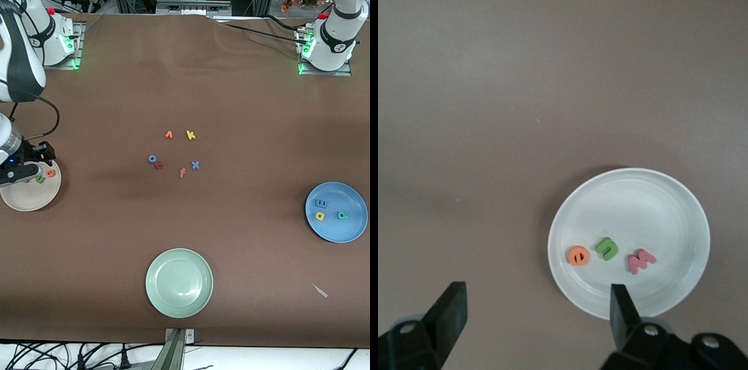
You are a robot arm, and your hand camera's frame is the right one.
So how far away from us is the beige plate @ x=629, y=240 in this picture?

0.383 meters

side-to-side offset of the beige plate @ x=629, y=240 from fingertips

0.102 meters to the right

